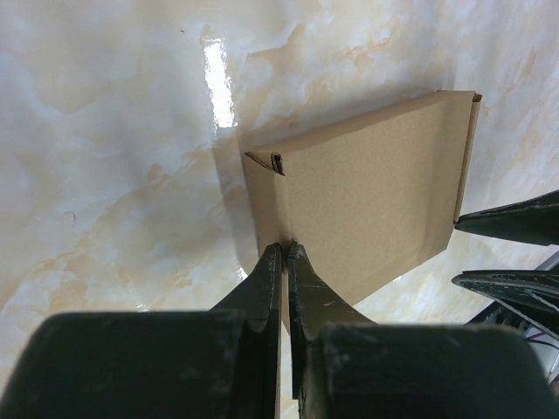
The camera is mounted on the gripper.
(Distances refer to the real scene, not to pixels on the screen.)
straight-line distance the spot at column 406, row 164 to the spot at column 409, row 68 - 5.5 cm
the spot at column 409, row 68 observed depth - 18.0 cm
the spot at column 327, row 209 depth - 14.9 cm
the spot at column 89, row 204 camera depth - 11.9 cm
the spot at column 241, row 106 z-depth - 13.6 cm
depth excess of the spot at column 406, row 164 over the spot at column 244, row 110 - 3.0 cm
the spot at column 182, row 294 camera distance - 15.6 cm
